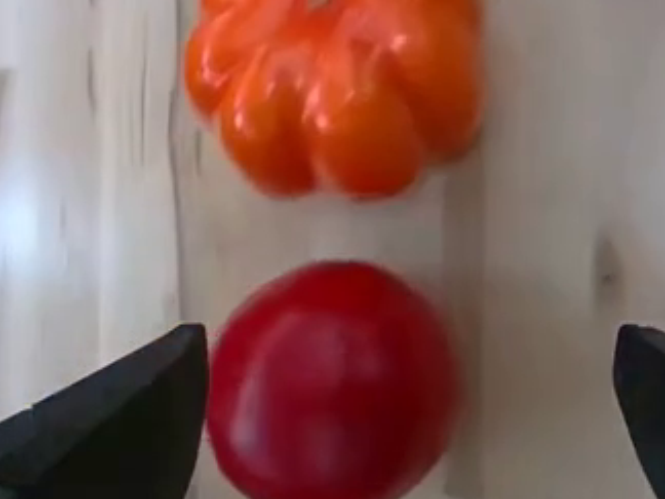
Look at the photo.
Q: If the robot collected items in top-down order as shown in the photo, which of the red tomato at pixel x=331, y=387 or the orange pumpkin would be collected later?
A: the red tomato
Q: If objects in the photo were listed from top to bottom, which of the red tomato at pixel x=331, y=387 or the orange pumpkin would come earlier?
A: the orange pumpkin
